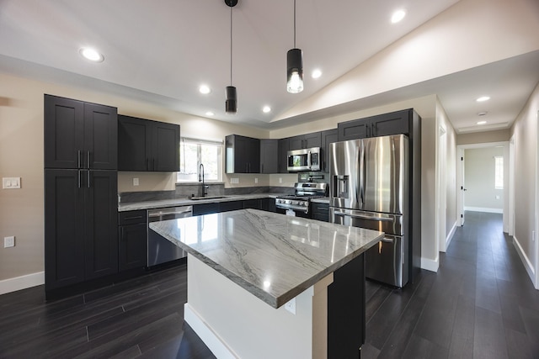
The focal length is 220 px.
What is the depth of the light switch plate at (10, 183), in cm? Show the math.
Opposite edges: (2, 183), (20, 182)
Real size ≈ 21.7 cm
Size in the image = √((20 - 2)² + (183 - 182)²) = 18 px
Distance = focal length × real size / size in the image = 220 × 21.7 / 18 = 265.2 cm
